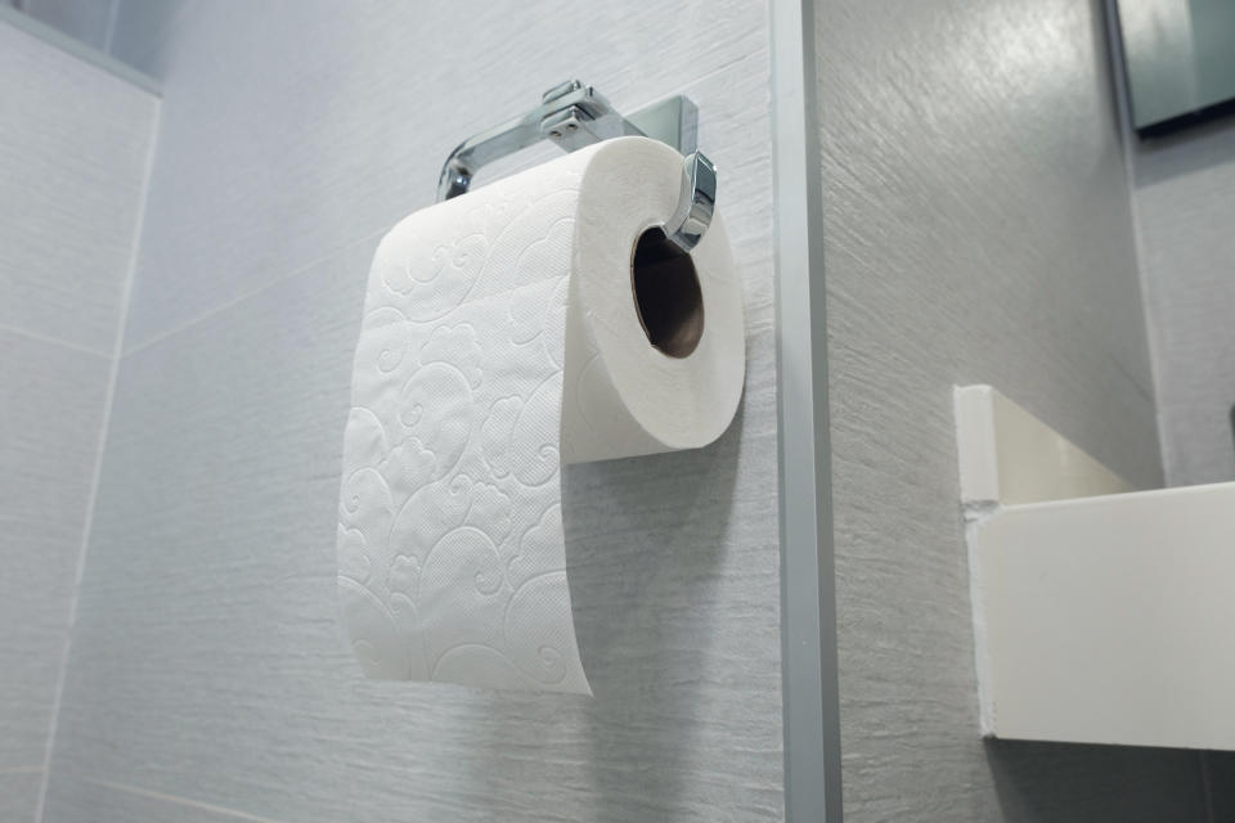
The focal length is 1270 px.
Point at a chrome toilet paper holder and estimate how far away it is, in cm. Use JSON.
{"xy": [592, 126], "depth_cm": 46.3}
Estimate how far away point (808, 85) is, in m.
0.46
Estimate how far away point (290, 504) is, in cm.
63.9
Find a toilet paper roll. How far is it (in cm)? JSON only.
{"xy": [519, 404], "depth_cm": 39.7}
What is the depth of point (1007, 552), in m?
0.51
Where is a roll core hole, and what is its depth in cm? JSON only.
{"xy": [667, 295], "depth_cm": 45.3}
